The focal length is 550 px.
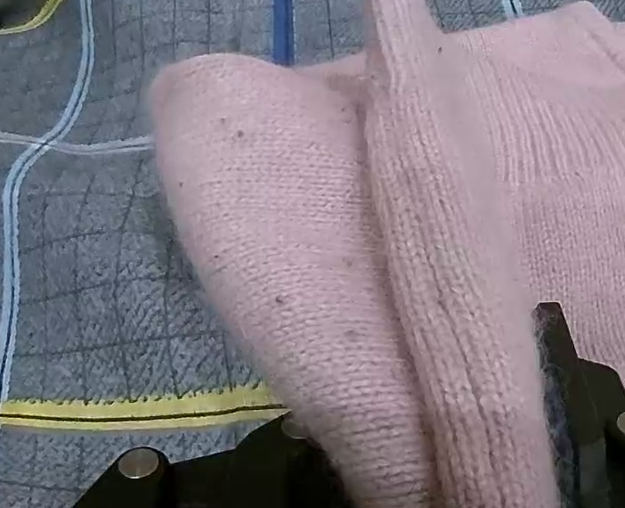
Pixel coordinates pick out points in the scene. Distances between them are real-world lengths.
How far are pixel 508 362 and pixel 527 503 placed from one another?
23mm

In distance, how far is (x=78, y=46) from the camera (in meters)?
0.242

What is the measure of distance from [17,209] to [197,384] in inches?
4.06

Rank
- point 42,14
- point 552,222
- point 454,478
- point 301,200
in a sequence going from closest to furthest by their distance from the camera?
point 454,478
point 301,200
point 552,222
point 42,14

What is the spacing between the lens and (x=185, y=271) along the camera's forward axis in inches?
6.37

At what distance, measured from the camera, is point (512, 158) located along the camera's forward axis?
0.139 metres

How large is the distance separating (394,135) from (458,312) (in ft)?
0.123

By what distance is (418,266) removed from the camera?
0.091 m

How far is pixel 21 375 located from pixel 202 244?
9.6 cm

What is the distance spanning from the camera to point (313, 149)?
4.11 inches

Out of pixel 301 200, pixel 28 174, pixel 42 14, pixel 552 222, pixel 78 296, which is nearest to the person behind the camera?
pixel 301 200

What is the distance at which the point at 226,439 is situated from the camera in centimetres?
13.1

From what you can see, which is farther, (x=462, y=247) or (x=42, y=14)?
(x=42, y=14)

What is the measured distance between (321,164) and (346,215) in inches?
0.46

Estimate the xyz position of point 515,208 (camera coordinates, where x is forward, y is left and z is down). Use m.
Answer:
(0.134, -0.052, -0.011)

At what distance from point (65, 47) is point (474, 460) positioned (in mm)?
263

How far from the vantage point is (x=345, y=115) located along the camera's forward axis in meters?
0.111

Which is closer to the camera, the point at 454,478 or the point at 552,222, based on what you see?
the point at 454,478

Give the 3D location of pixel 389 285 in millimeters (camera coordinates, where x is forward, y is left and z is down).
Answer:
(93, -13, 5)

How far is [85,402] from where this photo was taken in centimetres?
14.3

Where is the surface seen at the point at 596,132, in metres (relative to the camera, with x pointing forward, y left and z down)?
(0.142, -0.082, -0.035)

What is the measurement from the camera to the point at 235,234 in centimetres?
9.8

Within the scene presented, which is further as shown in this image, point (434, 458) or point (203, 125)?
point (203, 125)
